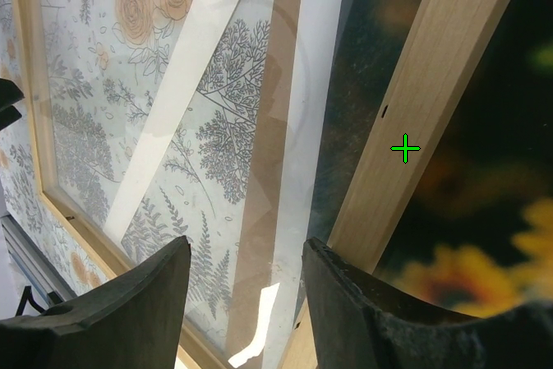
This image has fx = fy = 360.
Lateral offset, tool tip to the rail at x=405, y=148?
5 centimeters to the right
